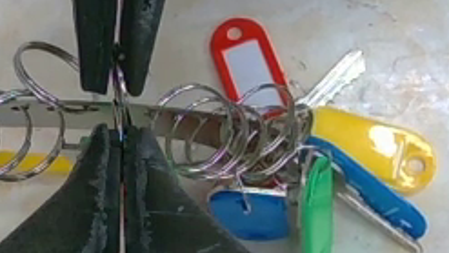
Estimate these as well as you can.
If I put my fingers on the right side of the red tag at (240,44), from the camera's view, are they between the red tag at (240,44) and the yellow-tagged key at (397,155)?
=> yes
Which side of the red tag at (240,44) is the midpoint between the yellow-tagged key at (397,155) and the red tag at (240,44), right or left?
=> right
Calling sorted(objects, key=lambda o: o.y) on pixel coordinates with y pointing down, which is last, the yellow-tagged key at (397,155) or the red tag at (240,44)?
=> the yellow-tagged key
